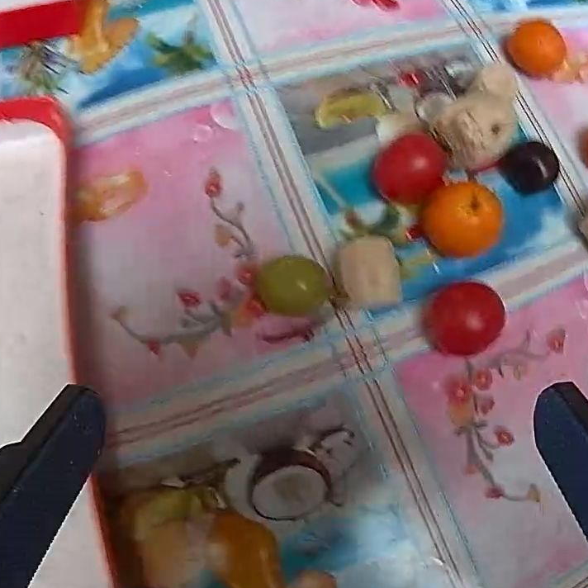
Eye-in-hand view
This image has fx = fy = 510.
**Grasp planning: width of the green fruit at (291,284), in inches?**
1.2 inches

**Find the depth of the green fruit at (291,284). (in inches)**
7.8 inches.

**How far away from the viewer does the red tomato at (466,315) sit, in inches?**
Approximately 7.7 inches.

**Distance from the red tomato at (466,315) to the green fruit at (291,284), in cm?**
Somewhere around 7.0 centimeters.

